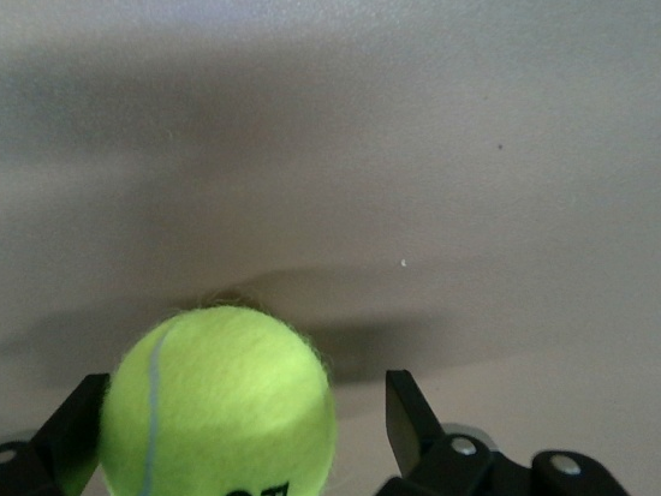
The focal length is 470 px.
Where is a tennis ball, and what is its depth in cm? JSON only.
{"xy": [218, 410], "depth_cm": 11.1}
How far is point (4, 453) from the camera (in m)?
0.10
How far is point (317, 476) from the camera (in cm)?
12.1
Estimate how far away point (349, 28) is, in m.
0.13
